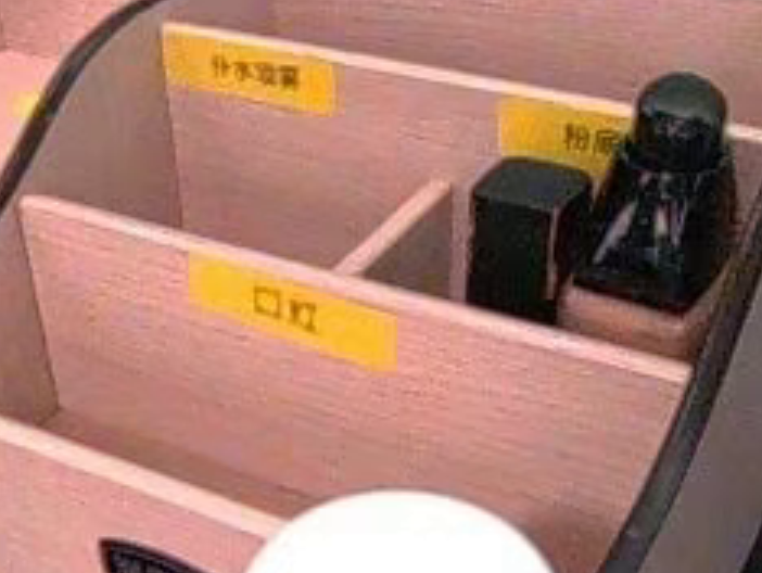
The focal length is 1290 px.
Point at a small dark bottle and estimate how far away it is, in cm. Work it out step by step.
Position in the image: (652, 245)
Endpoints: (625, 297), (722, 98)
Span in the image = √((722 - 625)² + (297 - 98)²) = 221 px
Real span ≈ 4.0 cm
Depth = focal length · real span / span in the image = 1290 · 4.0 / 221 = 23.3 cm
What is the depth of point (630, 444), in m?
0.243
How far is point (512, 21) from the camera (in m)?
0.329
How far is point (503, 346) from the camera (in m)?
0.245
